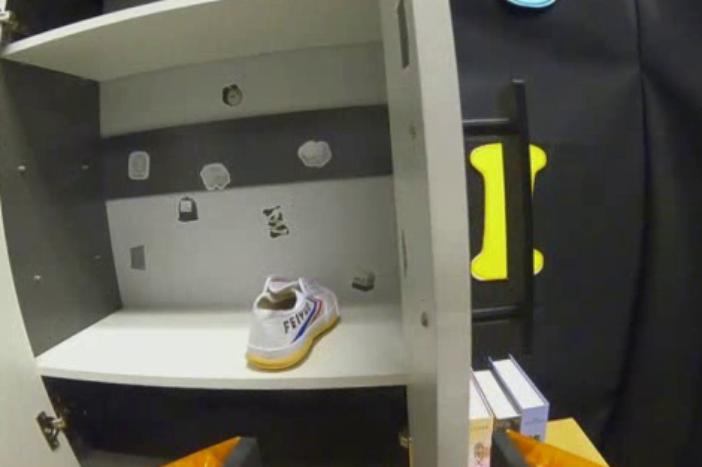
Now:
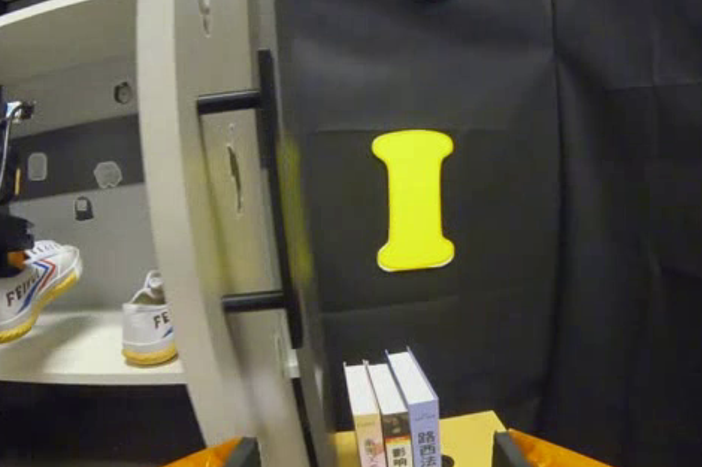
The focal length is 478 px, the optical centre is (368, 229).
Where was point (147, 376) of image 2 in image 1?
[266, 381]
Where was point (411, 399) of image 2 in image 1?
[523, 404]
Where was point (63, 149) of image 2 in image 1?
[166, 149]
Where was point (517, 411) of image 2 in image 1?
[590, 418]
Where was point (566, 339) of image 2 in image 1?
[641, 351]
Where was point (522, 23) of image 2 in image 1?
[609, 39]
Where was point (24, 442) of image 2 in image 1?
[113, 444]
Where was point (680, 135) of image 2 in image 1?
out of view
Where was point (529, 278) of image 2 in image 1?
[610, 290]
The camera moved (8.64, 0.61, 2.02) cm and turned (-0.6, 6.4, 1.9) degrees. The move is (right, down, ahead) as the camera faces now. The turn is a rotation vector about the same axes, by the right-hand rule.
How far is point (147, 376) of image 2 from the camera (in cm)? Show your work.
Same point in image 1: (266, 381)
Lens distortion: too large to triangulate
Estimated depth ≈ 44.3 cm
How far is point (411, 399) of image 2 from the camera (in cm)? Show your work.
Same point in image 1: (523, 404)
Lens distortion: too large to triangulate
Estimated depth ≈ 54.0 cm
